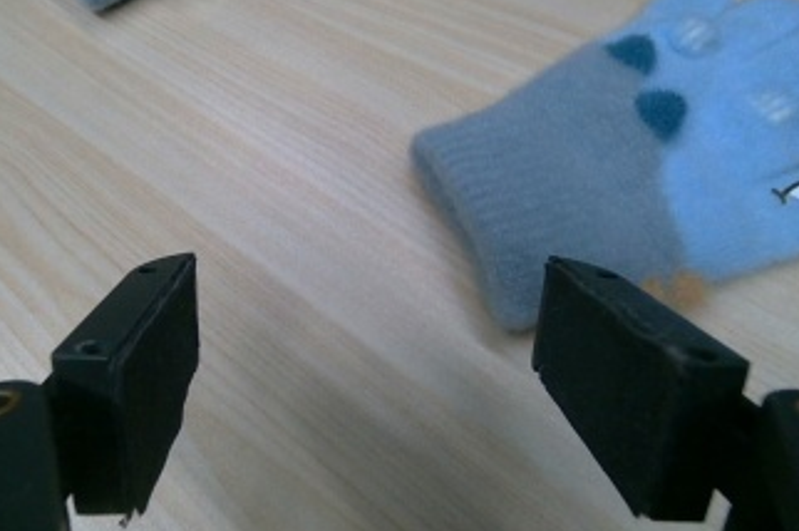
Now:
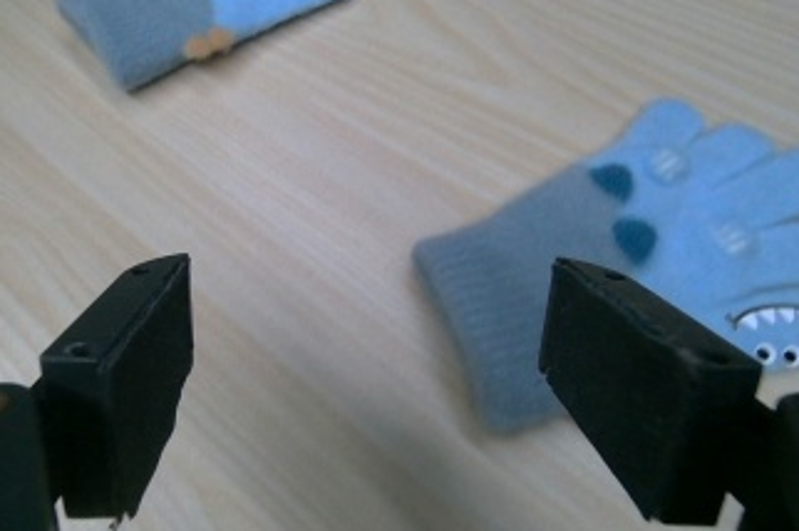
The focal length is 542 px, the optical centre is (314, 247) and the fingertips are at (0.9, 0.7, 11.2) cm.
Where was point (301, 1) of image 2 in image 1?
out of view
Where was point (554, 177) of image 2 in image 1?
[566, 57]
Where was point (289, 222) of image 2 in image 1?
[274, 130]
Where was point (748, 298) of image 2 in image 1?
[796, 171]
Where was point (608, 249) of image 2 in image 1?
[631, 124]
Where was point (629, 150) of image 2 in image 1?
[648, 25]
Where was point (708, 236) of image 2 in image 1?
[746, 106]
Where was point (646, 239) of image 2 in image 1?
[674, 111]
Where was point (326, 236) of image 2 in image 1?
[315, 141]
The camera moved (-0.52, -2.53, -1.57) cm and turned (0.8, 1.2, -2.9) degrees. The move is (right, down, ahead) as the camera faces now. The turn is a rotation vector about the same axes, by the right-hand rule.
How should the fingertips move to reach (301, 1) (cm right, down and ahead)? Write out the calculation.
Match in image 1: out of view, so can't triangulate
Depth ≈ 21.5 cm
Right of the camera = (x - centre x) * depth / focal length = (301 - 314) * 21.5 / 542 = -0.5 cm
Down from the camera = (y - centre y) * depth / focal length = (1 - 247) * 21.5 / 542 = -9.8 cm
From the fingertips = (right, down, depth) - fingertips = (-0.5, -9.8, 21.5) - (0.9, 0.7, 11.2) = (-1.4, -10.5, 10.3) cm
If I closed now, would that point be between the fingertips? no
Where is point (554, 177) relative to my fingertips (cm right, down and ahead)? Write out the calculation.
Match in image 1: (566, 57)
Lens distortion: small
Without the rotation = (566, 57) rotated by (-0.8, -1.2, 2.9) degrees = (560, 80)
Parallax in y = 80 - 177 = -97 px
Pixels from centre = 80 - 247 = -167 px
Depth = (focal length * move down - pixels from centre * move ahead) / parallax = (542 * (-2.53) - (-167) * (-1.57)) / (-97) = (-1371.26 - 262.19) / (-97) = -1633.45 / (-97) = 16.8 cm
Right of the camera = (x - centre x) * depth / focal length = (554 - 314) * 16.8 / 542 = 7.4 cm
Down from the camera = (y - centre y) * depth / focal length = (177 - 247) * 16.8 / 542 = -2.2 cm
From the fingertips = (right, down, depth) - fingertips = (7.4, -2.2, 16.8) - (0.9, 0.7, 11.2) = (6.5, -2.9, 5.6) cm
If I closed now, would that point be between the fingertips? no
